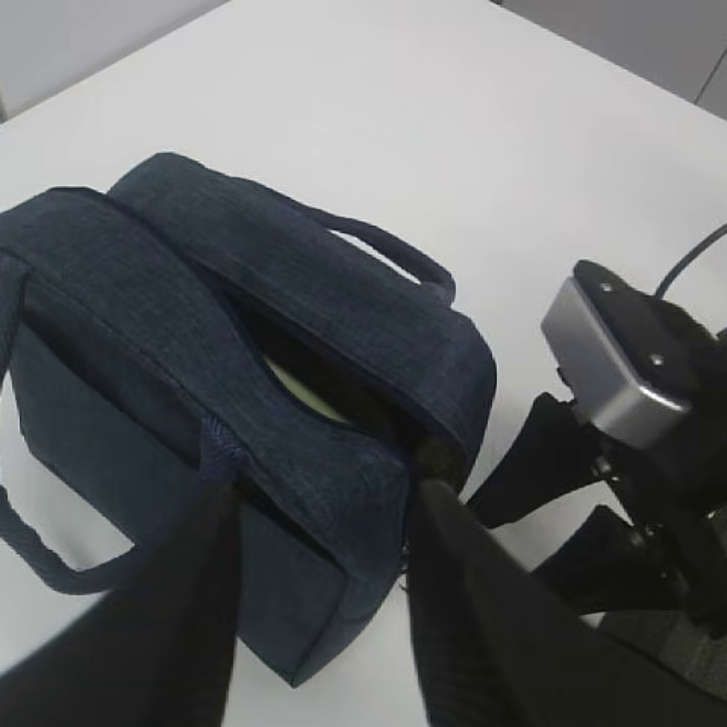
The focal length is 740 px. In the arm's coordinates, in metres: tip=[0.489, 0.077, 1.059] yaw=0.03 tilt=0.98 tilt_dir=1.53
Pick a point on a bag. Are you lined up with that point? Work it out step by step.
Bag: at (238, 350)
Going straight down, the gripper lands: below the picture
Error right in the picture: about -0.020 m
Error up in the picture: about 0.122 m
Picture right, in the arm's axes = (cos(yaw), sin(yaw)) = (cos(0.03), sin(0.03)) = (1.000, 0.030)
Picture up, in the arm's axes = (-sin(yaw), cos(yaw)) = (-0.030, 1.000)
Move = error right * picture right + error up * picture up = -0.020 * (1.000, 0.030) + 0.122 * (-0.030, 1.000) = (-0.024, 0.121) m
New position = tip + move = (0.489, 0.077) + (-0.024, 0.121) = (0.465, 0.198) m
Length of the move = sqrt((-0.024)^2 + 0.121^2) = 0.123 m
Lined up (within 0.02 m)? 0.123 >= 0.02, so no
